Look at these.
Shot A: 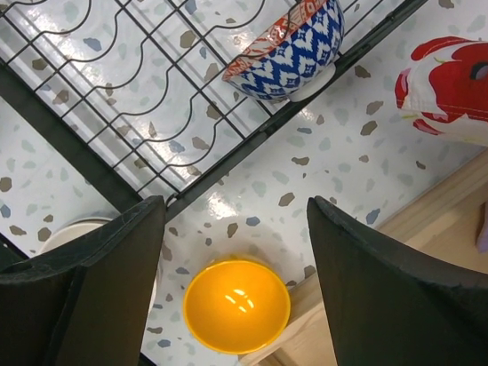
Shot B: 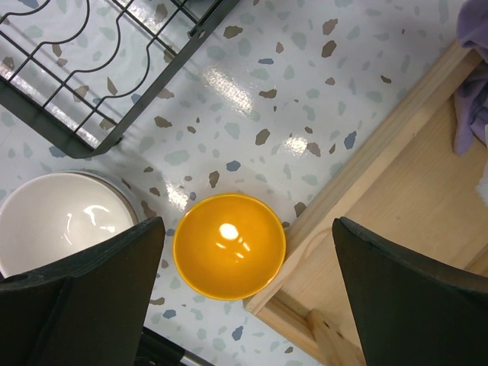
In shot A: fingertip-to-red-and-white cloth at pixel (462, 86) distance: 134 millimetres.
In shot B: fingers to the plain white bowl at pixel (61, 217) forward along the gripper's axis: 82 millimetres.
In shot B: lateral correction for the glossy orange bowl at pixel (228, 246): Left by 22 millimetres.
